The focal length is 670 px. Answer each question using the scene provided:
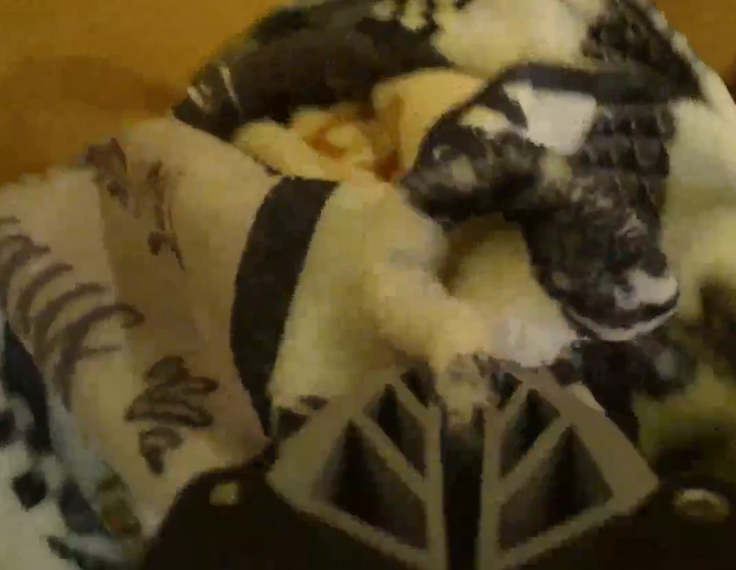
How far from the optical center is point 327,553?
0.074m

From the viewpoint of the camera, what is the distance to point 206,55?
0.483 m

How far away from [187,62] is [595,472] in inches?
18.21

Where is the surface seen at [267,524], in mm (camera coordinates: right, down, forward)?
(-11, 27, 78)

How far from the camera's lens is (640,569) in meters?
0.066

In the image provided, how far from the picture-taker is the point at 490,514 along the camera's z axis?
3.19 inches

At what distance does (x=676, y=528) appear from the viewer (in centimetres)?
7.1

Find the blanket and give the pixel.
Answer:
[375, 229]

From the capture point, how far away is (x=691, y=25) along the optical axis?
554mm

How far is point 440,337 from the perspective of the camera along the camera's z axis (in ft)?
0.394

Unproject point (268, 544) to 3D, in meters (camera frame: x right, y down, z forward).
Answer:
(-0.011, 0.028, 0.075)

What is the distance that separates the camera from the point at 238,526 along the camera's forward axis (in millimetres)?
79
